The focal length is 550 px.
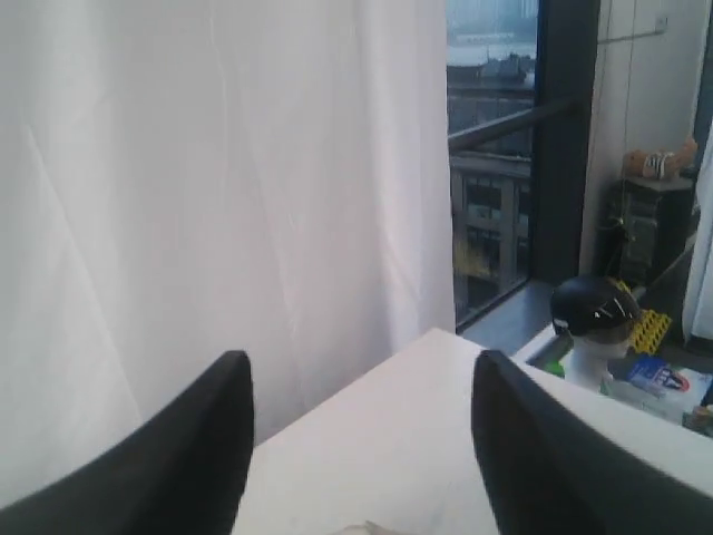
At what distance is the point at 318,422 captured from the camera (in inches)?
31.57

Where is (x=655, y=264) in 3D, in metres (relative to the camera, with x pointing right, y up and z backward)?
(1.320, -0.096, -2.432)

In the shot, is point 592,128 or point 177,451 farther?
point 592,128

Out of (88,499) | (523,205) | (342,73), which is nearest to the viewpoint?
(88,499)

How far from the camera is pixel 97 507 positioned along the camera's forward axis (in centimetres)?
6.4

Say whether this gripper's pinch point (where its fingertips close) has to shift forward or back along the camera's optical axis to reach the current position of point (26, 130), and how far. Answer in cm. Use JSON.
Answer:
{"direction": "forward", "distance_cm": 40.8}

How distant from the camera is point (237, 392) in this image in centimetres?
10.3

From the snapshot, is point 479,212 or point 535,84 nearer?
point 535,84

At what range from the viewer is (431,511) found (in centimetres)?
62.8

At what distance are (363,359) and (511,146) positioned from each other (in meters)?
1.847

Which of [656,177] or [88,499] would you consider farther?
[656,177]

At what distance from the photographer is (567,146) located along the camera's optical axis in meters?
2.290

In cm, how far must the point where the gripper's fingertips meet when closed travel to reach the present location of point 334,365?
81.1

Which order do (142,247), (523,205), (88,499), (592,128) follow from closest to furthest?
(88,499) < (142,247) < (592,128) < (523,205)

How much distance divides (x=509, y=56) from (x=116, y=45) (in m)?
1.979

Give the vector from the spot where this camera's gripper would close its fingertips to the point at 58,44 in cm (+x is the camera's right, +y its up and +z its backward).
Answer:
(-28.4, 22.1, -40.8)

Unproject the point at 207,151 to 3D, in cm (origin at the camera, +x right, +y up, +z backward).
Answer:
(-17.6, 11.0, -65.9)

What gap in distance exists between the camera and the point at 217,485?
0.093 m

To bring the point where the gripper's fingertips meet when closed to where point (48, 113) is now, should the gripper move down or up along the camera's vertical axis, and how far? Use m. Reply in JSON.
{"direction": "up", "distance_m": 0.157}

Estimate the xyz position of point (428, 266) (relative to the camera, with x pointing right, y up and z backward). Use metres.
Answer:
(0.134, -0.044, -1.001)

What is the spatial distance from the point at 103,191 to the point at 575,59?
6.601ft

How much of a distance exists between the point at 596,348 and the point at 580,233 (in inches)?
33.02

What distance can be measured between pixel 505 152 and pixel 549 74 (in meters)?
0.439

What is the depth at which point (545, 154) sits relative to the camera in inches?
93.69

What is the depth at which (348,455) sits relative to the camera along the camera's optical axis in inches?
28.63

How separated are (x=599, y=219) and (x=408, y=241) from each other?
1.751 metres

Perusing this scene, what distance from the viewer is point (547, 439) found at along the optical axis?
0.081 metres
